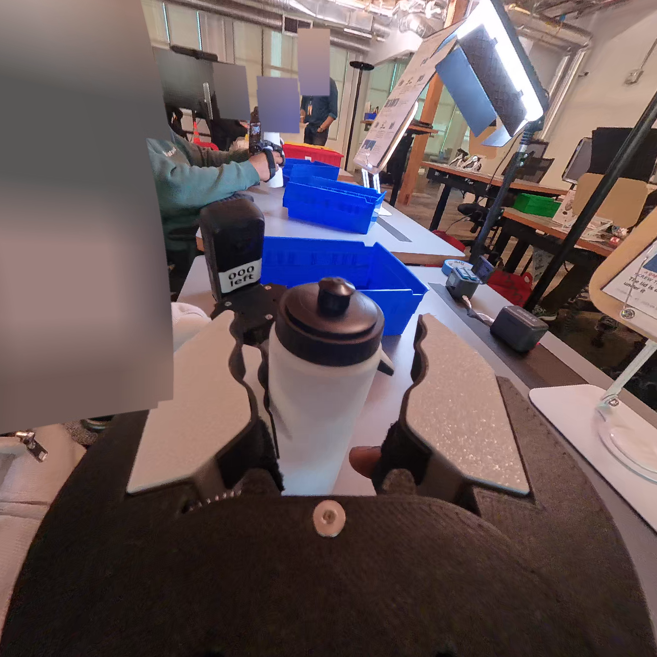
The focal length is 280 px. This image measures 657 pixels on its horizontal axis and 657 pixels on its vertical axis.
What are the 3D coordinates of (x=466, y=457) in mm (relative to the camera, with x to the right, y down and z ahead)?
(33, 30, 65)

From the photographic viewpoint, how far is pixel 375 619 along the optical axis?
0.129 ft

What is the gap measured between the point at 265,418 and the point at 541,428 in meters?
0.14

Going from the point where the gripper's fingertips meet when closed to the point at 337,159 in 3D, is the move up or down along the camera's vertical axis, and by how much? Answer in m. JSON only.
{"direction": "up", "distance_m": 1.076}

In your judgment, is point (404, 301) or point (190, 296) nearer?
point (404, 301)

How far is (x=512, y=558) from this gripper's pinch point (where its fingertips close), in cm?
11.4

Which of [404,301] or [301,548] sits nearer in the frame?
[301,548]

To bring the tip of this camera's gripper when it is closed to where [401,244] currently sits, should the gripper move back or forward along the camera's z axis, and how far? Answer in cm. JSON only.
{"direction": "forward", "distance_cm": 68.7}

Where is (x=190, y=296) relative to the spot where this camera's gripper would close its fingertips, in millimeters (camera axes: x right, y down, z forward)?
(-255, -52, 368)

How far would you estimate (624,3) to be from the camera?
3537 mm

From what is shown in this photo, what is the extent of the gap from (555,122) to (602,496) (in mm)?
6274

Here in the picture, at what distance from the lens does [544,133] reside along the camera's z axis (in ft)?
14.77

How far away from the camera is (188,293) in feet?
1.70

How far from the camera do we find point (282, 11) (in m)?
4.96

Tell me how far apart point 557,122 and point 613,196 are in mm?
4421

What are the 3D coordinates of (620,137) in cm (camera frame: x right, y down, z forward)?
(138.1, -90.6, 130.5)

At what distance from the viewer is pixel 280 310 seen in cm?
15.6

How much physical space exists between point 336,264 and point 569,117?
235.21 inches

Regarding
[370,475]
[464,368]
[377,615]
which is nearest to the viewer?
[377,615]

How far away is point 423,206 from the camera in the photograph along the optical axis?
482.2 centimetres

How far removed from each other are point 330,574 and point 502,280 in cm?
238.0

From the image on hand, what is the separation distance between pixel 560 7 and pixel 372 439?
20.703 feet

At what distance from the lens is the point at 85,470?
0.06 metres

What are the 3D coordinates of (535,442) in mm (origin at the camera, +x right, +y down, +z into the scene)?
(51, 28, 68)

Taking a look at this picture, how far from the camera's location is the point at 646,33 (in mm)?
3384

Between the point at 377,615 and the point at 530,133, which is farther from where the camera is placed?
the point at 530,133

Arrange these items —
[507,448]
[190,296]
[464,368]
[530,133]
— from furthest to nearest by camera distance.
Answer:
1. [530,133]
2. [190,296]
3. [464,368]
4. [507,448]
